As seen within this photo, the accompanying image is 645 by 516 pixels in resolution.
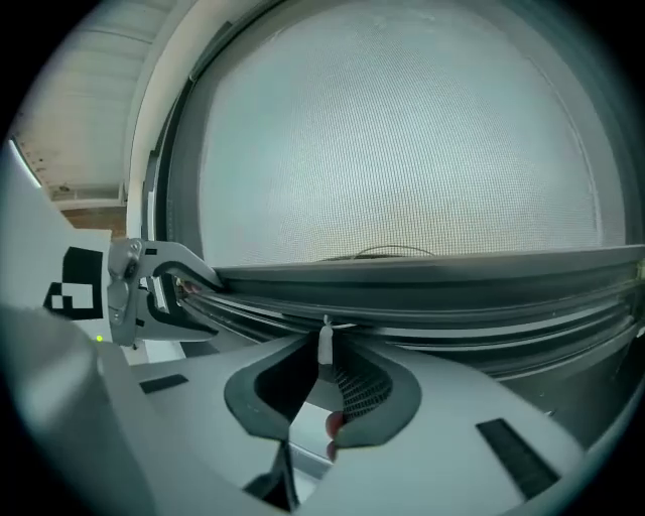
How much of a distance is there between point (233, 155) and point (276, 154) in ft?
0.419

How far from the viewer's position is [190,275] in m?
0.145

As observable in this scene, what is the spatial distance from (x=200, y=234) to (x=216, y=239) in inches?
3.46

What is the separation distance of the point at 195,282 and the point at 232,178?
22.8 centimetres

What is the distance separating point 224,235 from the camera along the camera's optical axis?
29.3 centimetres

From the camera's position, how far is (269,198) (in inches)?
9.50

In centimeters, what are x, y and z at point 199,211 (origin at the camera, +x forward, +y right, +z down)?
(32.7, -33.8, -12.7)

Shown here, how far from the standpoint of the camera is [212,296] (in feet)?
0.572

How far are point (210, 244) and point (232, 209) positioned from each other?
11.9cm

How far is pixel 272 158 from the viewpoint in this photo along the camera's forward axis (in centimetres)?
22.8

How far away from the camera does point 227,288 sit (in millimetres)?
171

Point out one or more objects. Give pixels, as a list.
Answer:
- bar (454, 287)

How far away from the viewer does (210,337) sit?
0.478 ft

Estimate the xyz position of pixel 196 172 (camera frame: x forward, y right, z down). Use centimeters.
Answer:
(31.5, -36.3, -24.2)

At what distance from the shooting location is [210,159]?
0.291m
